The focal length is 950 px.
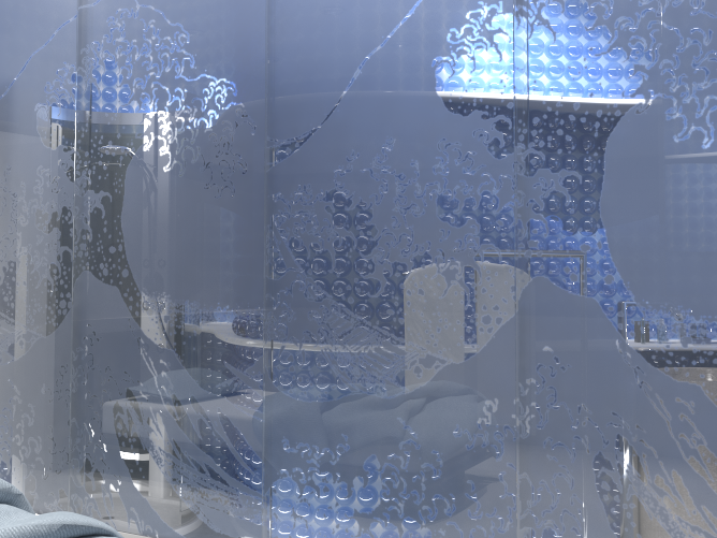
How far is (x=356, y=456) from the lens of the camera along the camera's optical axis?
368 centimetres

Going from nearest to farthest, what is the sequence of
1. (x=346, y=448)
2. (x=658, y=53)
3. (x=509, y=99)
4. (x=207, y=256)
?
(x=658, y=53), (x=509, y=99), (x=346, y=448), (x=207, y=256)

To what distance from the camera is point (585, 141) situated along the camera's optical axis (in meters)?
3.26

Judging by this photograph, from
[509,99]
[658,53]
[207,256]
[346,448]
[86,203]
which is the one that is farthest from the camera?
[86,203]

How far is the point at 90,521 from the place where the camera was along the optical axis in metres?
2.81

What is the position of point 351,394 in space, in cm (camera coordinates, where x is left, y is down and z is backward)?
(3, 48, -369)

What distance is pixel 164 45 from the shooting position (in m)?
4.12

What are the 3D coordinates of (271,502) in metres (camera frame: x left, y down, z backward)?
(0.35, 0.93, -3.85)

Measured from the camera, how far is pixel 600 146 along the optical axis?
324 cm

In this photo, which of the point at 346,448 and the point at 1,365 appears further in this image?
the point at 1,365

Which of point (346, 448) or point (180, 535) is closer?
point (346, 448)

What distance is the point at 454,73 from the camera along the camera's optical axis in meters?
3.49

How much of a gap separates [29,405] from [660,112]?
3.13 meters

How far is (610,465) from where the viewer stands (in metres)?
3.23

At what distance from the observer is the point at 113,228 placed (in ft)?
13.9

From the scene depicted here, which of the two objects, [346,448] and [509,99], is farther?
[346,448]

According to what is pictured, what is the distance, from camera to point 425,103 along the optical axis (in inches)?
139

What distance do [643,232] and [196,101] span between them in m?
1.94

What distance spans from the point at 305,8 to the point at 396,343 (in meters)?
1.38

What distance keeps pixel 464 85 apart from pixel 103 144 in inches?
69.0

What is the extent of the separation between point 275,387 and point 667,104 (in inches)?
71.5

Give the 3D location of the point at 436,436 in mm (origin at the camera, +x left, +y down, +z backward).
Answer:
(-281, 608, -3533)

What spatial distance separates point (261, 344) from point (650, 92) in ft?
5.84
